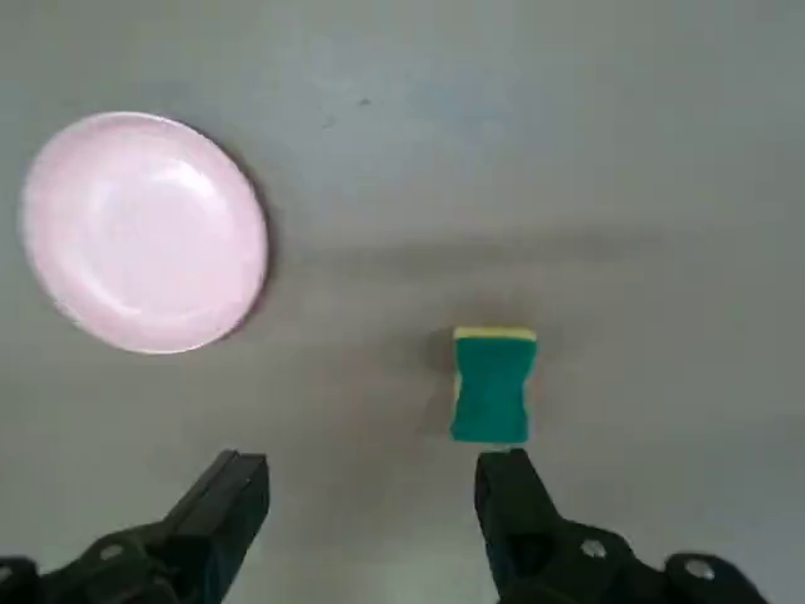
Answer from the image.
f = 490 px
Which would you need a bigger bag to carry, the pink plate at (144, 225) or the sponge?
Answer:
the pink plate
If the camera can't move and both are equally far away, which of the sponge or the pink plate at (144, 225) would need a more wide-angle setting to fill the picture?
Answer:
the pink plate
Taking min over x of the image's centre point and the pink plate at (144, 225), which would be picked, the object or the centre?
Answer:
the object
